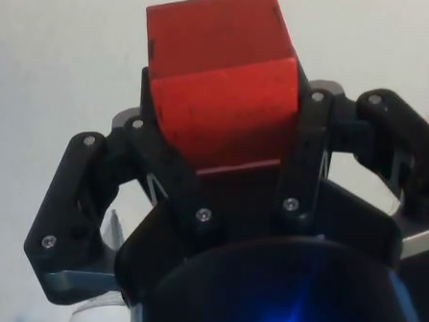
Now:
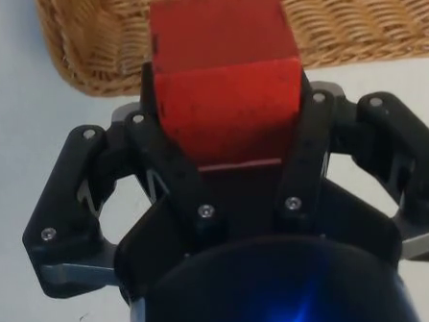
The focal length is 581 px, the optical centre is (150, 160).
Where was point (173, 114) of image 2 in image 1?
moved
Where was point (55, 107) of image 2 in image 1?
out of view
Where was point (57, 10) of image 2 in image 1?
out of view
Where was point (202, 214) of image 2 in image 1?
moved
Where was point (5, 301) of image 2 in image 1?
out of view
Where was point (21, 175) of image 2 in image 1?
out of view
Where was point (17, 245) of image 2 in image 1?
out of view
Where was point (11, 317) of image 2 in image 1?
out of view
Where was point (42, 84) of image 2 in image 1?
out of view
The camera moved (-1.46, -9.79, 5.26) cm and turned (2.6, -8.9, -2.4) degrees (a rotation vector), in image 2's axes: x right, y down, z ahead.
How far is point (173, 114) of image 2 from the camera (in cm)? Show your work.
Same point in image 1: it moved, so can't triangulate
Depth ≈ 17.3 cm
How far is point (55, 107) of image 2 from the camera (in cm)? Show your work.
Same point in image 1: out of view, so can't triangulate
Depth ≈ 45.8 cm
